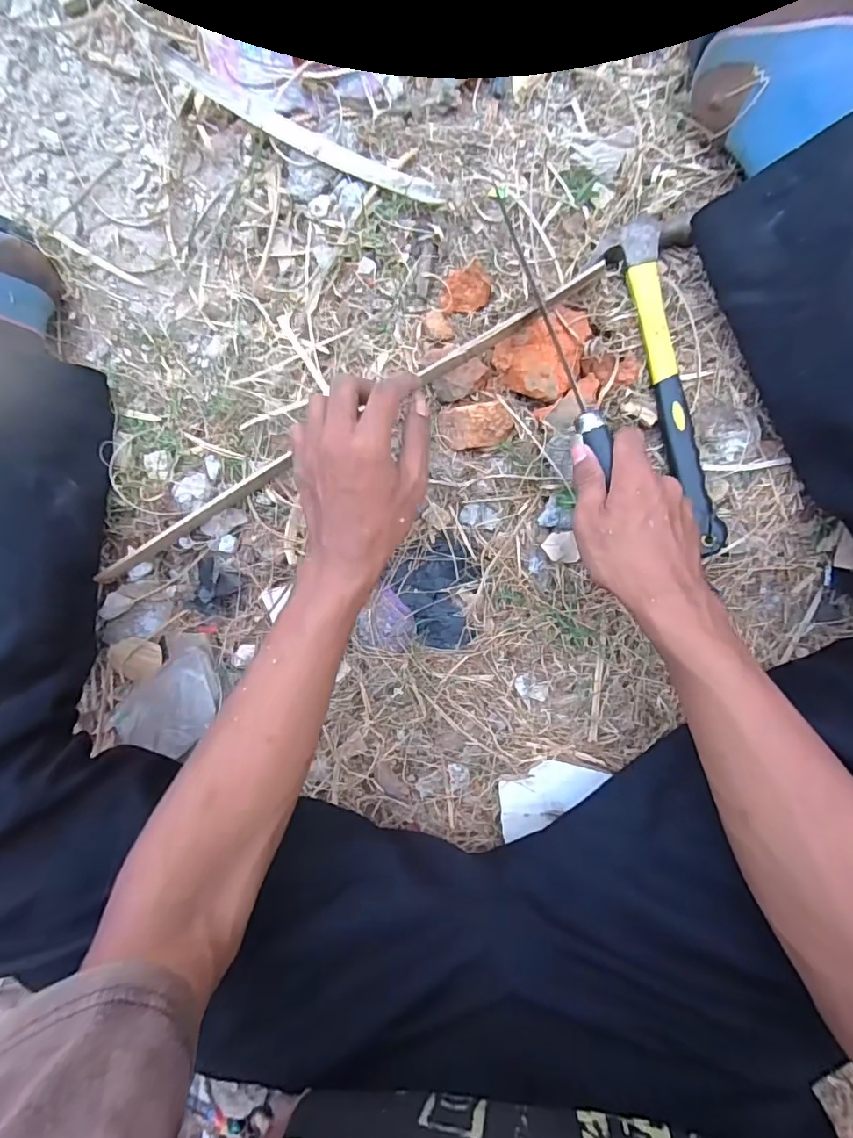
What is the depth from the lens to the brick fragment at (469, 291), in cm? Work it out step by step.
Opposite edges: (471, 263), (471, 314)
Real size across the line of sight ~ 4.3 cm
Apparent size = 314 - 263 = 51 px
Focal length ~ 510 px
Depth = focal length * real size / apparent size = 510 * 4.3 / 51 = 43.0 cm
